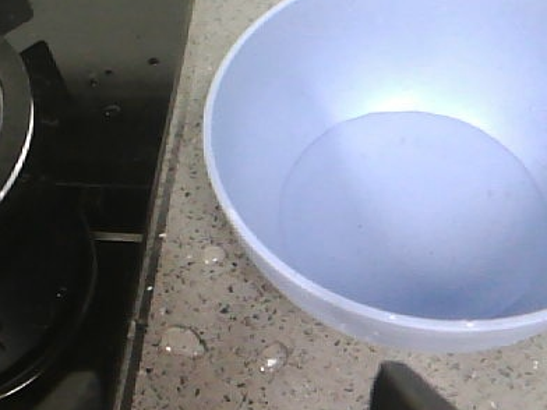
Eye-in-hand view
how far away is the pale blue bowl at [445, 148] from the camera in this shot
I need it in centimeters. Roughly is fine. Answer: about 30 centimeters
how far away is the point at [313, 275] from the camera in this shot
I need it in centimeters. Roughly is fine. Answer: about 26 centimeters
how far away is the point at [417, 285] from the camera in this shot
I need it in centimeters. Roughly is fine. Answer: about 26 centimeters
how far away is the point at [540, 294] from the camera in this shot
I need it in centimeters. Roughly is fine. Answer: about 25 centimeters
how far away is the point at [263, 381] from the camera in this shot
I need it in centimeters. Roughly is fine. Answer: about 25 centimeters
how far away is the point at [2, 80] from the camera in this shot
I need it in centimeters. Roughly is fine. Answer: about 32 centimeters
